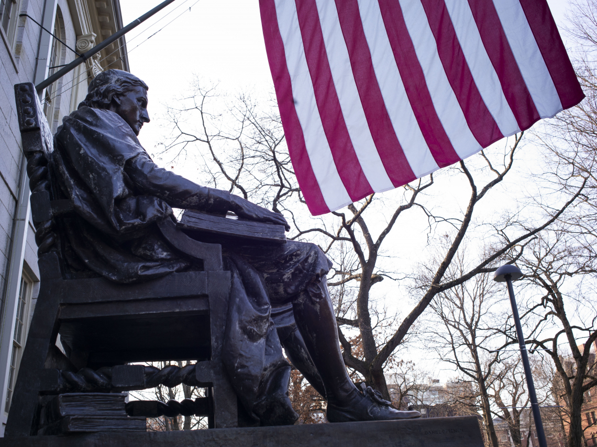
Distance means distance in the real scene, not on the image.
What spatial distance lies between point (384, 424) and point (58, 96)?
9606 millimetres

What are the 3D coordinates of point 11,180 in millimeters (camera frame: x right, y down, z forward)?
(-3689, -559, 7081)

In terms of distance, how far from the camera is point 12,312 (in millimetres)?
6585

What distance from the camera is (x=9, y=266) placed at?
6.83 meters

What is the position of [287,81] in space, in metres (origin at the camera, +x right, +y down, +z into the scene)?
(-0.11, -1.42, 5.47)

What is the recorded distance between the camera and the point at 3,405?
616cm

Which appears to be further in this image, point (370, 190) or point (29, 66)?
point (29, 66)

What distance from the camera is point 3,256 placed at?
6.70m

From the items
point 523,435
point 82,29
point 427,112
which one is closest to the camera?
point 427,112

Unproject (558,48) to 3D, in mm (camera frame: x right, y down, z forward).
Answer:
(2116, -1428, 4409)

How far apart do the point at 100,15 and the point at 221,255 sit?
13.7 meters

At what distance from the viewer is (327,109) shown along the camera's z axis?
5.33m

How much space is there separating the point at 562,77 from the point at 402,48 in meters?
1.44

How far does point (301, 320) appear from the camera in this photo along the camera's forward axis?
2787 mm

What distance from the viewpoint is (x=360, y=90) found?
5.22 meters

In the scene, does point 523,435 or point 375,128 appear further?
point 523,435

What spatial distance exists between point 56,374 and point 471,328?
26.8m

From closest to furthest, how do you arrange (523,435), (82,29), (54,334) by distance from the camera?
(54,334), (82,29), (523,435)

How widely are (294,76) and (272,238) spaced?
3.30 m

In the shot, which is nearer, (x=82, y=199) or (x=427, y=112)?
(x=82, y=199)

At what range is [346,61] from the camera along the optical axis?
17.5ft

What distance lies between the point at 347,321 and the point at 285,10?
12.8 meters

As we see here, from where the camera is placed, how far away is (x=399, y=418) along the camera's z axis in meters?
2.42
